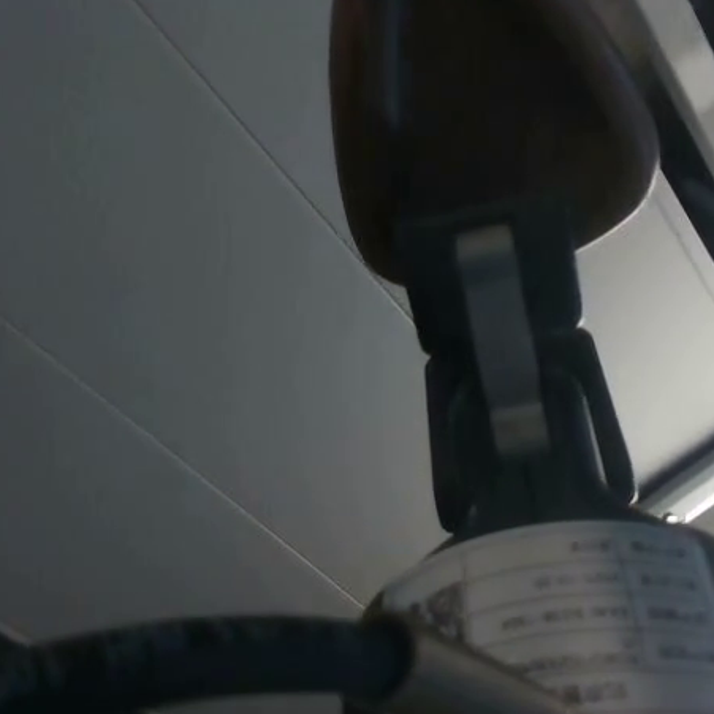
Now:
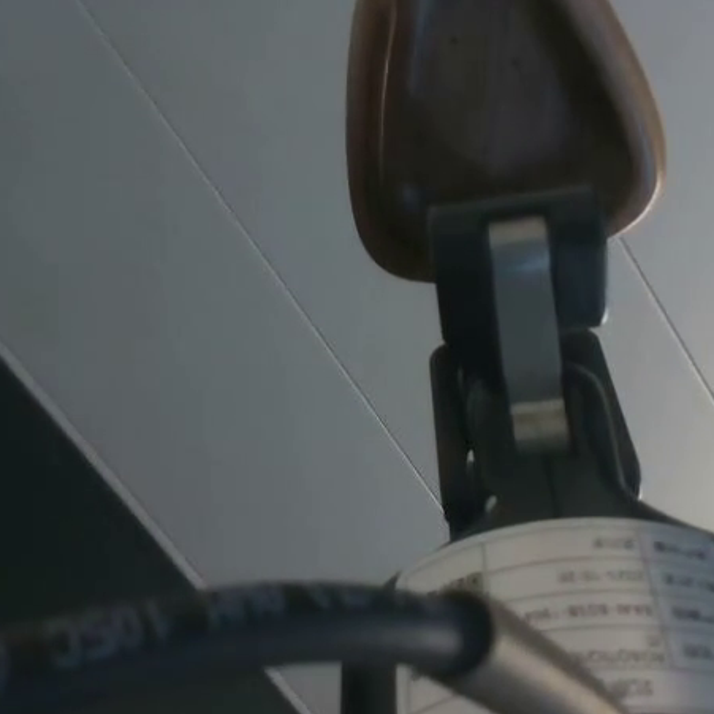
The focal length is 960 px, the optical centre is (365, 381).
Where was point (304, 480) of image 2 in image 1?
[7, 450]
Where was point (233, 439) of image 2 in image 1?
out of view
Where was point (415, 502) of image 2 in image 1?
[129, 442]
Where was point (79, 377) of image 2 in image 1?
out of view
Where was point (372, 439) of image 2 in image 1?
[69, 393]
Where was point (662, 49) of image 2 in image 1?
out of view
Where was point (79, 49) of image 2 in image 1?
out of view
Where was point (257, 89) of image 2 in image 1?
out of view
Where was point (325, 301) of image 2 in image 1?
out of view
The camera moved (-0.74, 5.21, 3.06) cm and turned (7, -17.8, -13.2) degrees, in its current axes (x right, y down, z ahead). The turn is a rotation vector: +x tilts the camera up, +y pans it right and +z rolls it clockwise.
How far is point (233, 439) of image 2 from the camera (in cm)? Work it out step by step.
In image 1: out of view, so can't triangulate
Depth: about 133.1 cm
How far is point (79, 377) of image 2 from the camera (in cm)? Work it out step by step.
In image 1: out of view, so can't triangulate
Depth: about 133.3 cm
